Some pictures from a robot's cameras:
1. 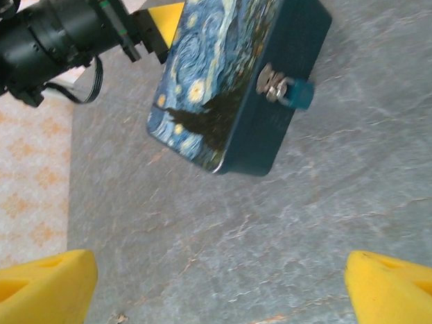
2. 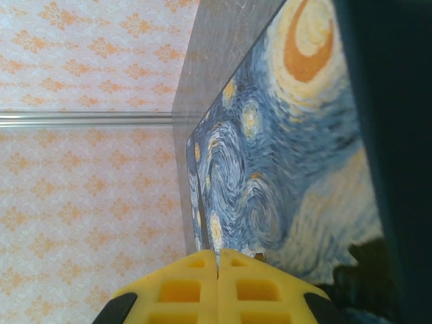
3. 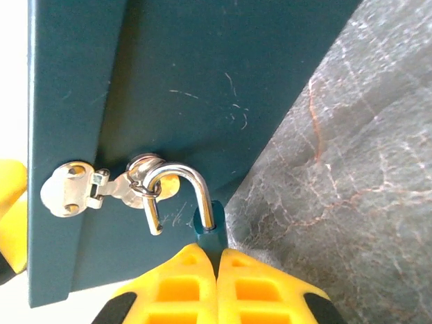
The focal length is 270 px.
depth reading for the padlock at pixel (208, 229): 90 millimeters.
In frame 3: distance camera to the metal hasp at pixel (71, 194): 77 millimeters.
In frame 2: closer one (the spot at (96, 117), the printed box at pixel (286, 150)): The printed box at pixel (286, 150).
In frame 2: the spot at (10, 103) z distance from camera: 673 millimeters.
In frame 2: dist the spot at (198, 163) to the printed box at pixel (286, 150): 94 millimeters.
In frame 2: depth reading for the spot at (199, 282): 71 millimeters.
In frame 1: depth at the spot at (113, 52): 580 millimeters.
